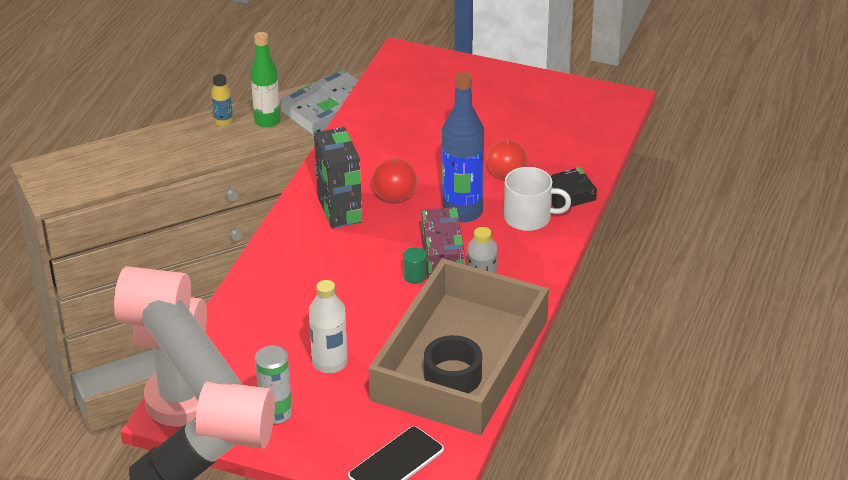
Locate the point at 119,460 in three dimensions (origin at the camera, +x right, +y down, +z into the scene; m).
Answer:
(-0.699, 0.506, 4.277)

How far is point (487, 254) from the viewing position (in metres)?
3.256

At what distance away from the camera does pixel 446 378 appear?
10.069ft

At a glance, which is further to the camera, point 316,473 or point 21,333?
point 21,333

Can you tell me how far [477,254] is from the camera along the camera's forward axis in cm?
325.6

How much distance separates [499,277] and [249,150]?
3.725ft

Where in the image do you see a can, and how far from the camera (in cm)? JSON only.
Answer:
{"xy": [275, 379], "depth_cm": 298.3}

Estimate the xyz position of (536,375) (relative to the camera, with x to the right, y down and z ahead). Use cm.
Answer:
(27.0, 32.6, 447.8)

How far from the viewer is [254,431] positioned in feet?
8.771

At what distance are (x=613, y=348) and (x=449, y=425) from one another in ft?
5.116

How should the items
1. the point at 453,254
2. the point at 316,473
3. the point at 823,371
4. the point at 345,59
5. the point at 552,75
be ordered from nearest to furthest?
the point at 316,473 → the point at 453,254 → the point at 552,75 → the point at 823,371 → the point at 345,59

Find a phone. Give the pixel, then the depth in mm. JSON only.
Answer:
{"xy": [399, 457], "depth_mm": 2982}

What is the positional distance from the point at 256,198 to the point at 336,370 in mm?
1157

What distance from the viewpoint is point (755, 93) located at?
5.353m

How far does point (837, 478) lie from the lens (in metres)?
4.216

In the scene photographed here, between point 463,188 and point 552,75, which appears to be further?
point 552,75

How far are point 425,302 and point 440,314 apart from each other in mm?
63

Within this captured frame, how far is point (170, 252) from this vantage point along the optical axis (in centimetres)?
421.8

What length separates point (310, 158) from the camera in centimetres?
359.6
